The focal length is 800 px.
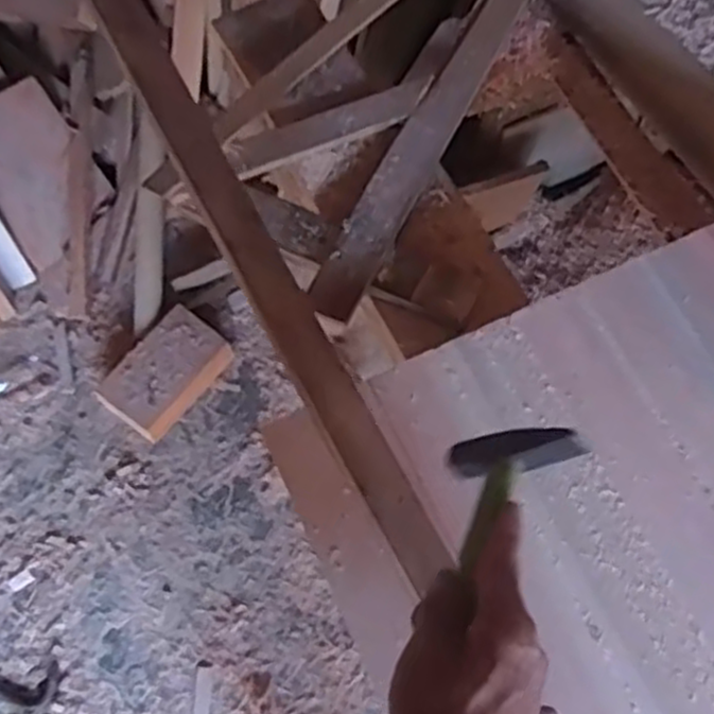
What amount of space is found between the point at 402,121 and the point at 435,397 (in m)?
0.330

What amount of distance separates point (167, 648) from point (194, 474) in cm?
29.4

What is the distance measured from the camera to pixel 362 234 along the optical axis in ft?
2.568

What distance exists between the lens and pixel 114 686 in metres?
1.261

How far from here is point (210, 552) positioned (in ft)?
4.418

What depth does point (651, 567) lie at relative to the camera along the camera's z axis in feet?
1.901

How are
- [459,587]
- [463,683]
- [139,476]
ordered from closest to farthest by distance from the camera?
[463,683], [459,587], [139,476]

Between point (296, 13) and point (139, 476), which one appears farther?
point (139, 476)

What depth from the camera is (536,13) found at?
1.021 meters

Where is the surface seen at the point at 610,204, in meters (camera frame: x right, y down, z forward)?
(0.456, -0.267, 1.407)

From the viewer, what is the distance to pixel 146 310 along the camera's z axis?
5.025 feet

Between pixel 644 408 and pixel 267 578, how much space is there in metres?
0.862

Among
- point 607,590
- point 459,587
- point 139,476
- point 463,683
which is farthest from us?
point 139,476

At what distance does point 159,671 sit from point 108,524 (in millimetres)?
264

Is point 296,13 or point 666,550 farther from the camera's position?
point 296,13

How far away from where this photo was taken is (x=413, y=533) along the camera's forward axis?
0.504m

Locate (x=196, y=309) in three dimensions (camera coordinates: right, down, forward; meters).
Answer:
(-0.288, -0.081, 1.519)

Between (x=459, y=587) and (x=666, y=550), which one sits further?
(x=666, y=550)

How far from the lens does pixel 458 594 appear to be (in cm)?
39.2

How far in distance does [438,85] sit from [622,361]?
37.6cm

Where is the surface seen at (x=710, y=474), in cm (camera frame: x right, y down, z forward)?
(28.4, 9.5, 60.5)

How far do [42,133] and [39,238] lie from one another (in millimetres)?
191

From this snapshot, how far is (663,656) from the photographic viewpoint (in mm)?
551
